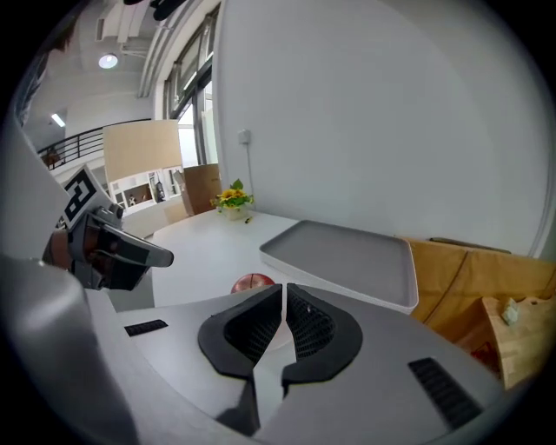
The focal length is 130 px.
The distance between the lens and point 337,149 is 52.4 centimetres.
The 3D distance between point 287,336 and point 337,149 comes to 66.3 centimetres.
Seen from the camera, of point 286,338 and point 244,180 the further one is point 244,180.
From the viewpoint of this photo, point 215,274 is 31.9 centimetres away.
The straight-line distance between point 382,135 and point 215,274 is 76.8 centimetres.
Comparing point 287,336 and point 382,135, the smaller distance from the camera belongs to point 287,336.
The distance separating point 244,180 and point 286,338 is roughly 96.3 centimetres.
